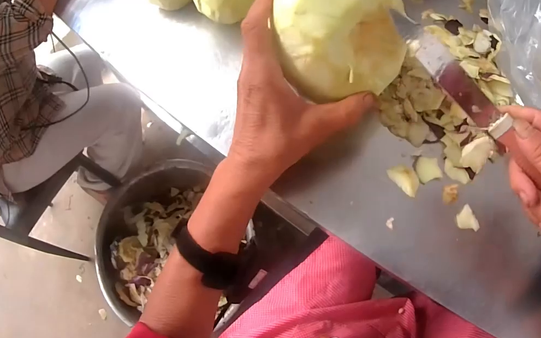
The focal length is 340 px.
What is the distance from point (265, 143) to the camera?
0.253m

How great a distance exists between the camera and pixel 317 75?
240 millimetres

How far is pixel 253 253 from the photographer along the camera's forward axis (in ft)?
1.073

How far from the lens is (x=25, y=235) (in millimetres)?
849

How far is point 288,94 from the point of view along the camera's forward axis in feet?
0.804

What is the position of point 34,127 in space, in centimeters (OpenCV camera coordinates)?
(-62.6, -9.9, 71.7)

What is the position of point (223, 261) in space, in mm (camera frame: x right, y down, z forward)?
(-43, 82, 289)

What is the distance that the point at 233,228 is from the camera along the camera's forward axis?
27.0cm

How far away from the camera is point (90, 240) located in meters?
1.191

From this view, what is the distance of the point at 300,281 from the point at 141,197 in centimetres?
80.9

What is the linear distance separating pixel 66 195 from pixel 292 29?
1450 mm

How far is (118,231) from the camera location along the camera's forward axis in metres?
1.119

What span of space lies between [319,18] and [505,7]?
26.0cm

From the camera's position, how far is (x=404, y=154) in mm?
292

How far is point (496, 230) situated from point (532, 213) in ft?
0.215

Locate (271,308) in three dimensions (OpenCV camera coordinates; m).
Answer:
(-0.003, 0.201, 0.456)
